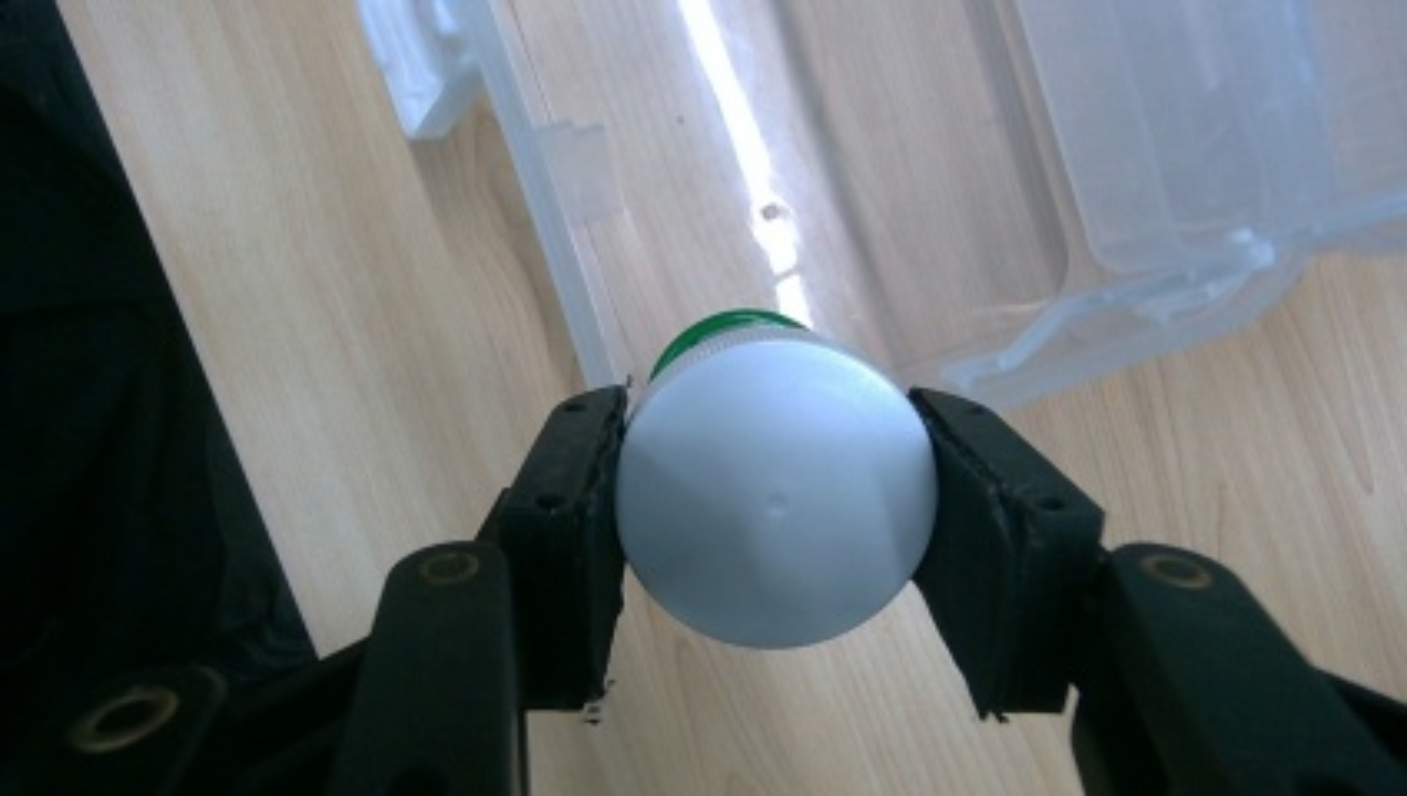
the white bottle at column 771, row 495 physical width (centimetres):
3.9
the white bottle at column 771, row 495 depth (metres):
0.087
